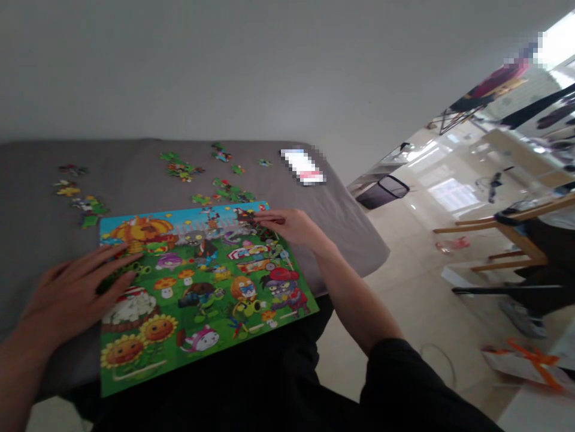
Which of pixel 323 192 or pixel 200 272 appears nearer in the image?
pixel 200 272

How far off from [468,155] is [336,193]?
384.6cm

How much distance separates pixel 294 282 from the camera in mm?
344

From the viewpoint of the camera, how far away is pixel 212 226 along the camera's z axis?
0.354 m

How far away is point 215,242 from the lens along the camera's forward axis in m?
0.339

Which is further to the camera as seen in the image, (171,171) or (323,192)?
(323,192)

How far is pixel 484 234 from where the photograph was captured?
1820 mm

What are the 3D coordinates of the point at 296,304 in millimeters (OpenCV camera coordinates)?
(14, 197, 323)

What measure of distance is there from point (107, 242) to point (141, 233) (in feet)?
0.153

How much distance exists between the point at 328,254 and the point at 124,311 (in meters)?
0.303

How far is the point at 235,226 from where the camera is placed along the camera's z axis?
370 millimetres

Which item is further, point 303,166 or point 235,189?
point 303,166

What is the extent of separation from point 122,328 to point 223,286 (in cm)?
13.6

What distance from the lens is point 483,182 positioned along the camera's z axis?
2429 mm

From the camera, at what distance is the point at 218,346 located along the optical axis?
256 mm

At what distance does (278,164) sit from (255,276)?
370mm

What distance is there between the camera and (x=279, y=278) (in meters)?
0.339

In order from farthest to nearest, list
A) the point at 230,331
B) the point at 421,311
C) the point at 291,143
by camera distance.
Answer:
the point at 421,311 > the point at 291,143 > the point at 230,331

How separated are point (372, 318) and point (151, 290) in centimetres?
33.0

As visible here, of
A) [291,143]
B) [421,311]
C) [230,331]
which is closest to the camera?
[230,331]

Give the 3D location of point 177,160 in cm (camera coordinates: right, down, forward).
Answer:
(-24.2, -16.3, 40.6)

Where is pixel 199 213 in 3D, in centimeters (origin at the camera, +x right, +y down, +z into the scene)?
(-17.1, -0.7, 36.0)

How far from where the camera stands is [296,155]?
535mm
